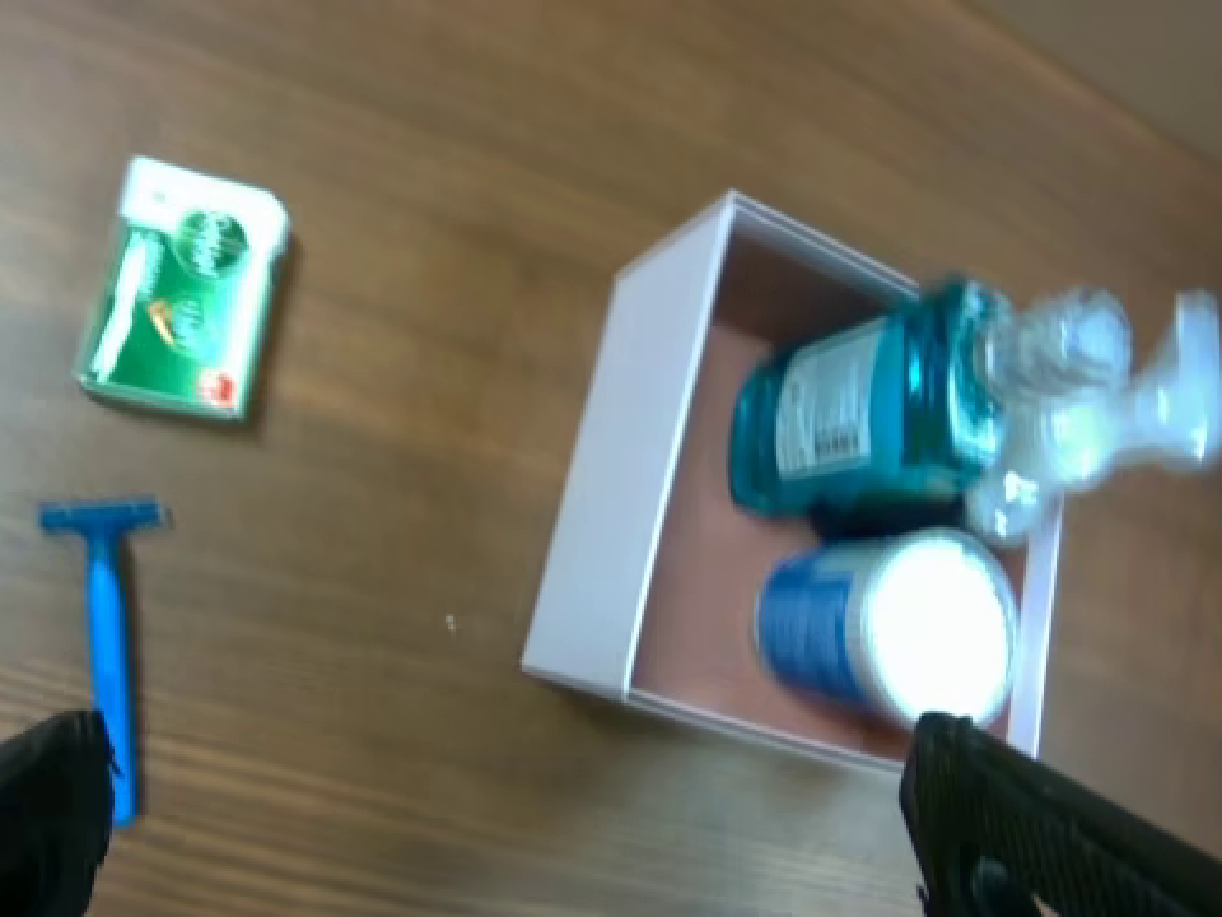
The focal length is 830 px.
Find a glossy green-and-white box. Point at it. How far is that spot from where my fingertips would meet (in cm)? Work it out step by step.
Where the fingertips would meet: pixel (505, 752), depth ~ 9.5 cm
Glossy green-and-white box: pixel (182, 286), depth ~ 30.0 cm
Ahead = object depth - fingertip depth = 30.0 - 9.5 = 20.5 cm
Right of the fingertips ~ -12.0 cm
Down from the fingertips ~ -9.7 cm
Total distance = sqrt(ahead**2 + right**2 + down**2) = sqrt(20.5**2 + (-12.0)**2 + (-9.7)**2) = 25.7 cm
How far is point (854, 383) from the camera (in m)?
0.32
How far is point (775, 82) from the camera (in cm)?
45.4
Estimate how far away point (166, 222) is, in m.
0.30
